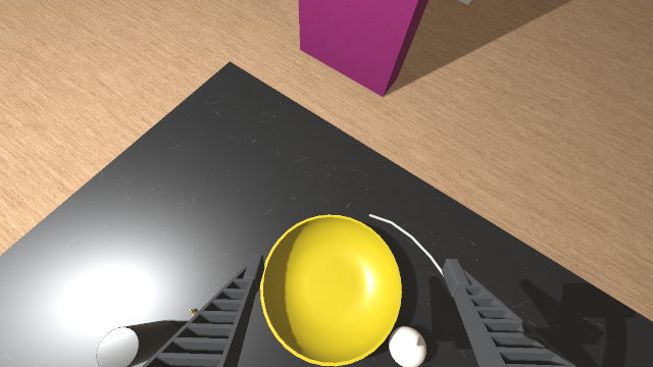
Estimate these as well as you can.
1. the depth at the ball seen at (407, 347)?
11.2 in
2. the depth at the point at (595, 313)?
13.6 in
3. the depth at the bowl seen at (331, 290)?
13.1 in
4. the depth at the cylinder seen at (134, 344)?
9.5 in
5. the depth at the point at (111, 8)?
67.2 in
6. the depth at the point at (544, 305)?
13.6 in
